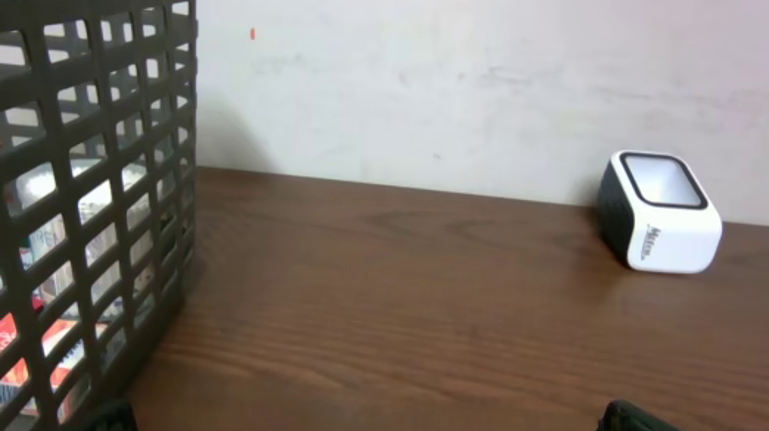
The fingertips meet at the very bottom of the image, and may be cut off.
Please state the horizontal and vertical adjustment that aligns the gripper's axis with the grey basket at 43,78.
0.116 m to the left, then 0.055 m up

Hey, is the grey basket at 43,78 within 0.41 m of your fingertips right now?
Yes

